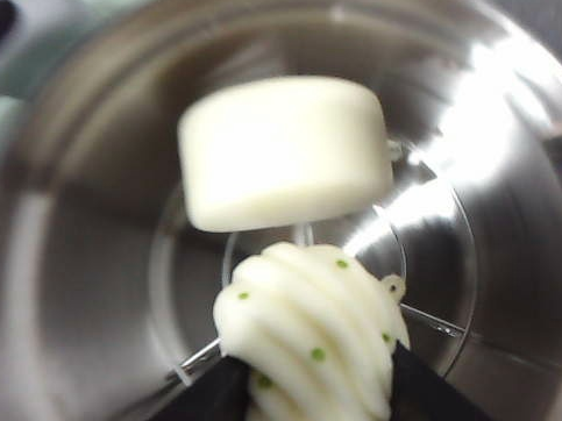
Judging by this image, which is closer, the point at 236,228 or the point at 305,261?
the point at 305,261

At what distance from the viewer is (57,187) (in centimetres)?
14.1

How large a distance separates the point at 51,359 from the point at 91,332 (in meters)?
0.016

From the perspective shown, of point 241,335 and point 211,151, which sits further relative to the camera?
point 211,151

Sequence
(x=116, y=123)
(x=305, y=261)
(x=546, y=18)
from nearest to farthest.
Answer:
(x=305, y=261) < (x=116, y=123) < (x=546, y=18)

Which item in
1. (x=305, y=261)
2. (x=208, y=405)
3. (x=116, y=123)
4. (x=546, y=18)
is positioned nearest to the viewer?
(x=208, y=405)

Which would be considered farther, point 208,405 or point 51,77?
point 51,77

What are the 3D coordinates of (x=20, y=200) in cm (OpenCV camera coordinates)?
(-6.4, -0.2, 13.5)

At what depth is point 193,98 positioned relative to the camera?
153mm

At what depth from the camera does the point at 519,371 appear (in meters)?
0.141

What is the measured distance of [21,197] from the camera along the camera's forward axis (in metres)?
0.134

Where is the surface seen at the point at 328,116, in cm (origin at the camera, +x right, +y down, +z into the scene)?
(1.3, -2.5, 14.2)

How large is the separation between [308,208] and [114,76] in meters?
0.060

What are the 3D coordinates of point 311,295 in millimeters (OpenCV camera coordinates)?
(6, 18, 110)

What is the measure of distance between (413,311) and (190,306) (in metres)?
0.077

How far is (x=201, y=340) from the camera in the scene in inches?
7.04

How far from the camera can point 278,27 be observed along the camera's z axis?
0.471ft

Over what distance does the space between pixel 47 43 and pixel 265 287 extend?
10.2cm

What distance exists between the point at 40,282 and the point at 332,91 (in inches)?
3.59

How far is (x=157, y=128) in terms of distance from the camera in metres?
0.154

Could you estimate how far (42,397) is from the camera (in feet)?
0.428

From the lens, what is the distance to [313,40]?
0.146 m

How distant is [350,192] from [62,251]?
79mm
